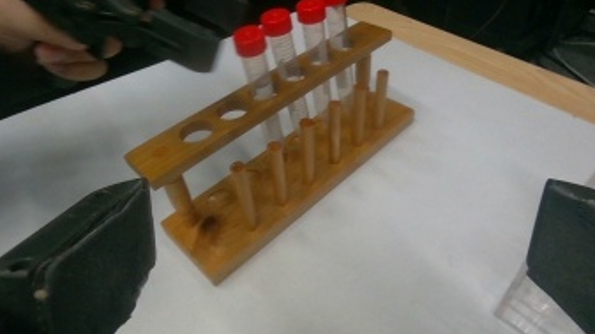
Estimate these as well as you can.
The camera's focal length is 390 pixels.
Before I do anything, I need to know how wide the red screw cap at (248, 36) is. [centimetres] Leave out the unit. 1.8
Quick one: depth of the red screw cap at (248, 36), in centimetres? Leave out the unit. 23.9
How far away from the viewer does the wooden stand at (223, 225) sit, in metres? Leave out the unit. 0.282
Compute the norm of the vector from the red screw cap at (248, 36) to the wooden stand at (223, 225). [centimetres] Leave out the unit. 13.3
